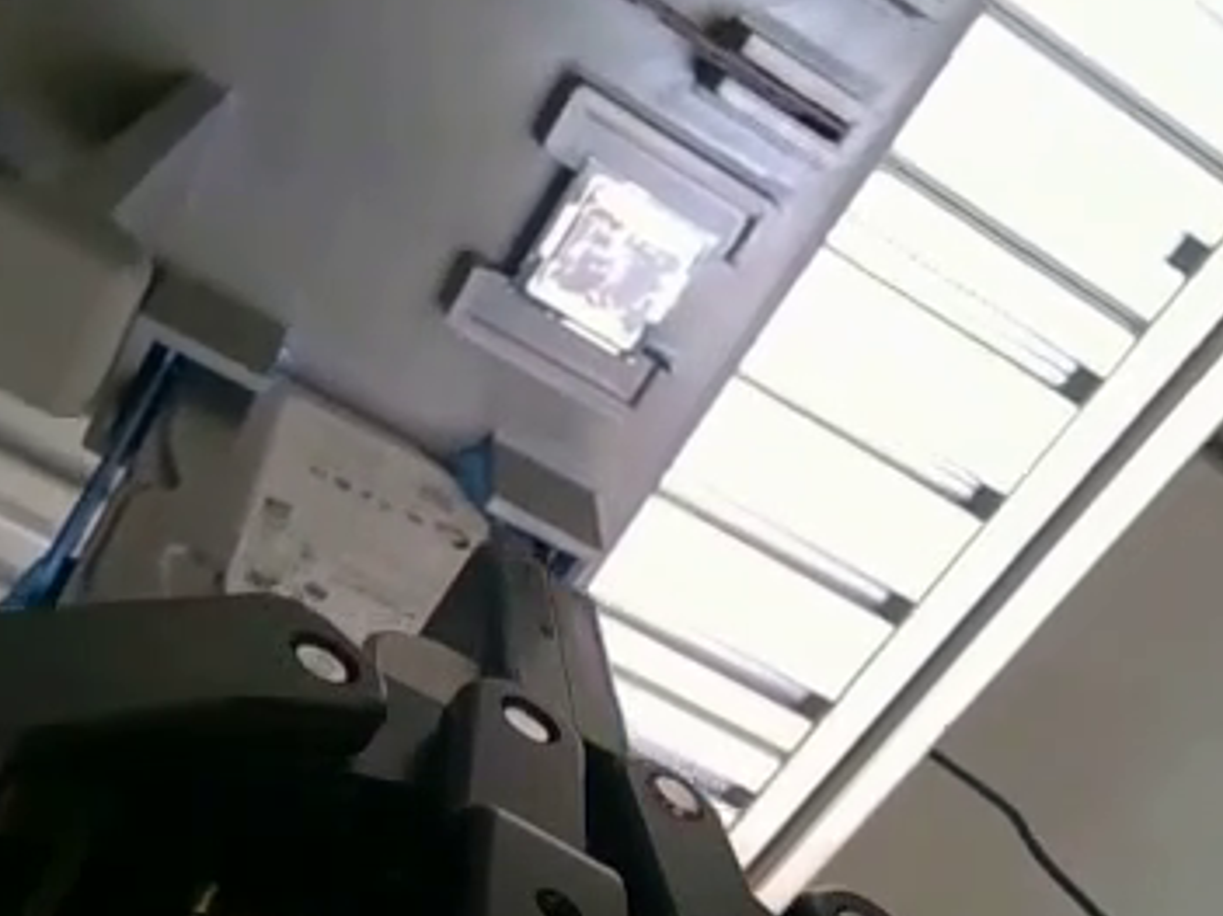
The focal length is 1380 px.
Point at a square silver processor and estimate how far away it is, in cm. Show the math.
Pixel: (614, 266)
Edges: (576, 327), (656, 197)
Size in pixels = √((656 − 576)² + (327 − 197)²) = 153 px
Real size ≈ 3.6 cm
Depth = focal length × real size ÷ size in pixels = 1380 × 3.6 ÷ 153 = 32.5 cm
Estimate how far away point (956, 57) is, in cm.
32.4
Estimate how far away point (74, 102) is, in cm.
32.2
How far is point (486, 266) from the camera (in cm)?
33.8
